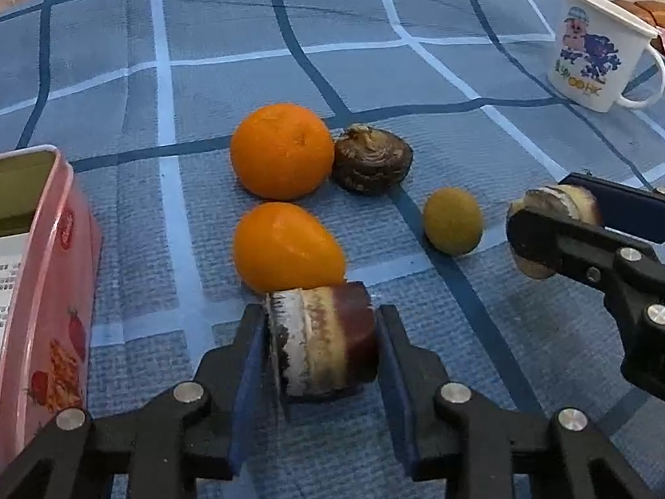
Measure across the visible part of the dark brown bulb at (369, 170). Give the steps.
Real span ≈ 3.4 cm
Edge pixels: (365, 195), (378, 128)
Apparent span = sqrt((378 - 365)^2 + (195 - 128)^2) = 68 px
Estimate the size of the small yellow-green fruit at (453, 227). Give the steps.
Real span ≈ 3.0 cm
Edge pixels: (453, 187), (453, 256)
Apparent span = 256 - 187 = 69 px
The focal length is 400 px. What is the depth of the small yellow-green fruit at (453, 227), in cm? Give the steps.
Depth = focal length * real span / apparent span = 400 * 3.0 / 69 = 17.4 cm
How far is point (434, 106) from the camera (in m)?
0.25
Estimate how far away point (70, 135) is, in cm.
21.3
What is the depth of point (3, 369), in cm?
7.2
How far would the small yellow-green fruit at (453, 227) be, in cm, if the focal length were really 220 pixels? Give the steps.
Depth = focal length * real span / apparent span = 220 * 3.0 / 69 = 9.6 cm
